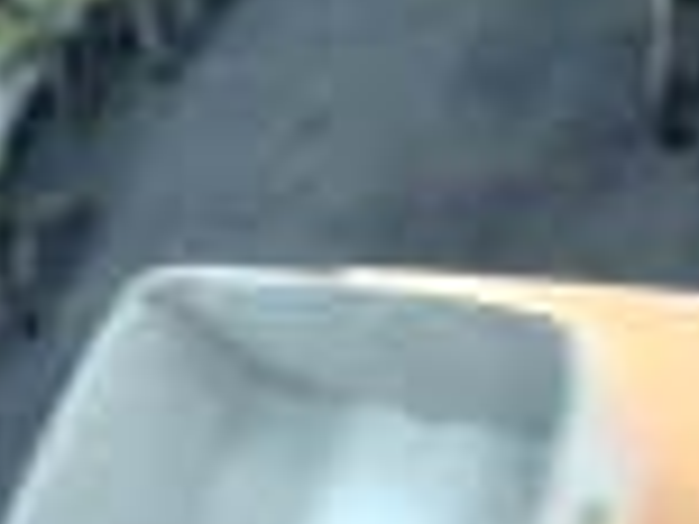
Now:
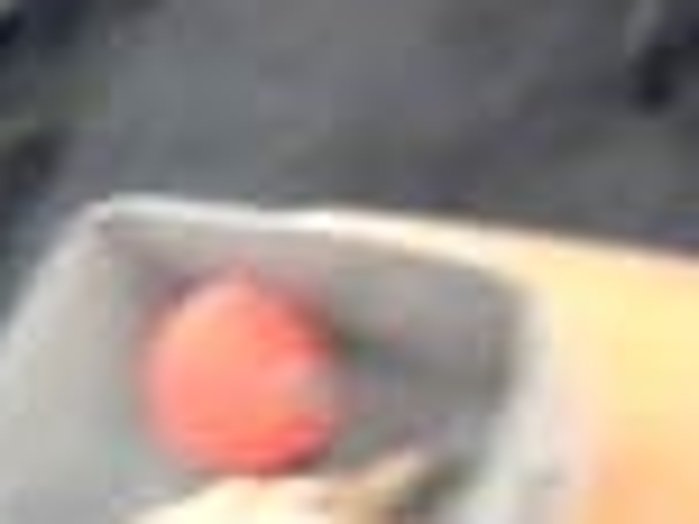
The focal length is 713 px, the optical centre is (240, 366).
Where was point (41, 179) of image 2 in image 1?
[79, 253]
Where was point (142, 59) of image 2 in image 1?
[172, 130]
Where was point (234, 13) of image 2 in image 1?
[259, 80]
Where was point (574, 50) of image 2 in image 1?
[594, 92]
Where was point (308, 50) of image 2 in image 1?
[333, 112]
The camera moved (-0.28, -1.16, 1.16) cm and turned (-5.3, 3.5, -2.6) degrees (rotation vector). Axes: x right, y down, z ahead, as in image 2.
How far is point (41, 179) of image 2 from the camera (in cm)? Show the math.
Match in image 1: (79, 253)
Lens distortion: too large to triangulate
Estimated depth ≈ 208.2 cm
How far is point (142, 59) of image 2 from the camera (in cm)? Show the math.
Match in image 1: (172, 130)
Lens distortion: too large to triangulate
Estimated depth ≈ 210.8 cm
